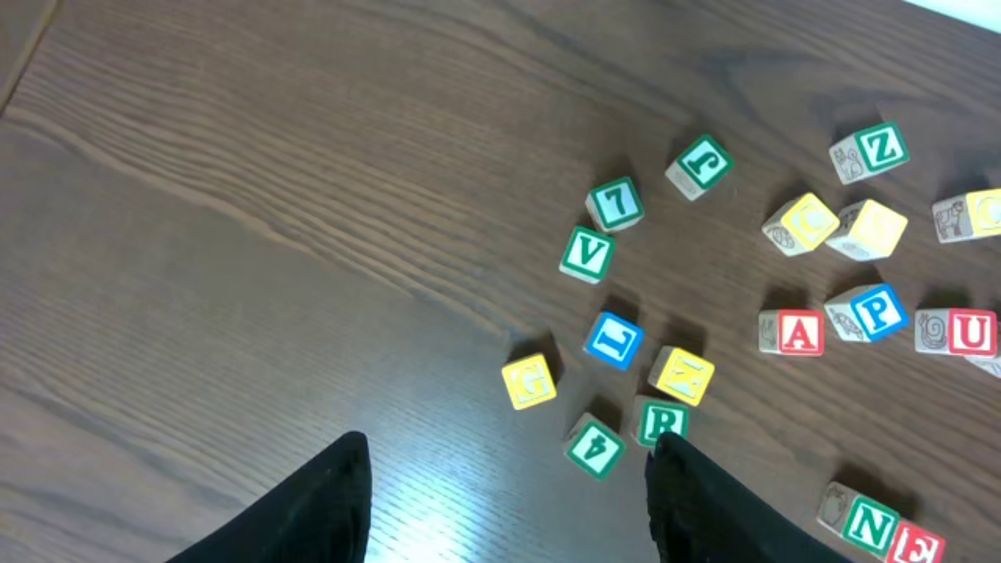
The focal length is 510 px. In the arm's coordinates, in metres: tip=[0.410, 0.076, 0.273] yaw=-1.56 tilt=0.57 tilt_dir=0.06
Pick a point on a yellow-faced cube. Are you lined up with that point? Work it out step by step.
Yellow-faced cube: pixel (529, 383)
Going straight down, the gripper lands at: (513, 374)
Gap right in the image ~ 0.011 m
Gap up in the image ~ -0.006 m
Image right, in the arm's axes = (cos(yaw), sin(yaw)) = (cos(-1.56), sin(-1.56)) = (0.011, -1.000)
Image up, in the arm's axes = (-sin(yaw), cos(yaw)) = (1.000, 0.011)
Move = gap right * image right + gap up * image up = 0.011 * (0.011, -1.000) + (-0.006) * (1.000, 0.011) = (-0.006, -0.011) m
Goal = tip + move = (0.410, 0.076) + (-0.006, -0.011) = (0.404, 0.065) m
Length of the move = sqrt((-0.006)**2 + (-0.011)**2) = 0.013 m
Lined up (within 0.02 m)? 0.013 < 0.02, so yes
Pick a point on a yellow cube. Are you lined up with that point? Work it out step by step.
Yellow cube: pixel (867, 236)
Going straight down, the gripper lands at: (513, 374)
Gap right in the image ~ 0.237 m
Gap up in the image ~ 0.093 m
Image right, in the arm's axes = (cos(yaw), sin(yaw)) = (cos(-1.56), sin(-1.56)) = (0.011, -1.000)
Image up, in the arm's axes = (-sin(yaw), cos(yaw)) = (1.000, 0.011)
Move = gap right * image right + gap up * image up = 0.237 * (0.011, -1.000) + 0.093 * (1.000, 0.011) = (0.096, -0.236) m
Goal = tip + move = (0.410, 0.076) + (0.096, -0.236) = (0.506, -0.160) m
Length of the move = sqrt(0.096**2 + (-0.236)**2) = 0.255 m
Lined up (within 0.02 m)? 0.255 >= 0.02, so no
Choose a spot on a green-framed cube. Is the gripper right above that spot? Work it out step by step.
Green-framed cube: pixel (613, 204)
Going straight down, the gripper lands at: (513, 374)
Gap right in the image ~ 0.068 m
Gap up in the image ~ 0.116 m
Image right, in the arm's axes = (cos(yaw), sin(yaw)) = (cos(-1.56), sin(-1.56)) = (0.011, -1.000)
Image up, in the arm's axes = (-sin(yaw), cos(yaw)) = (1.000, 0.011)
Move = gap right * image right + gap up * image up = 0.068 * (0.011, -1.000) + 0.116 * (1.000, 0.011) = (0.117, -0.067) m
Goal = tip + move = (0.410, 0.076) + (0.117, -0.067) = (0.527, 0.009) m
Length of the move = sqrt(0.117**2 + (-0.067)**2) = 0.135 m
Lined up (within 0.02 m)? 0.135 >= 0.02, so no
